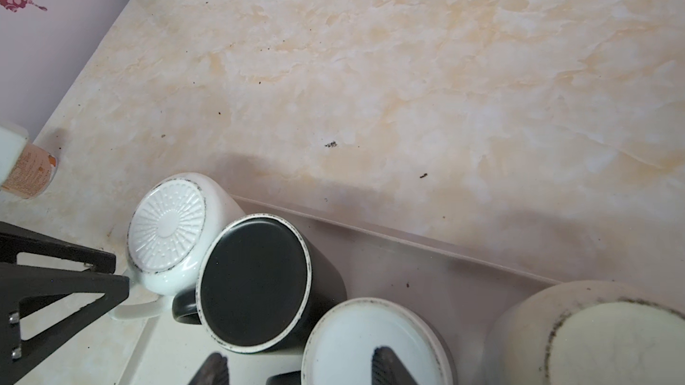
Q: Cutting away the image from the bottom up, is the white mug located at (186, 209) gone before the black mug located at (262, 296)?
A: no
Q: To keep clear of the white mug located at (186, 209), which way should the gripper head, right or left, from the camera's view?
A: right
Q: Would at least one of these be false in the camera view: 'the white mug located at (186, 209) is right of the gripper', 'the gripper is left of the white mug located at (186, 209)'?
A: yes
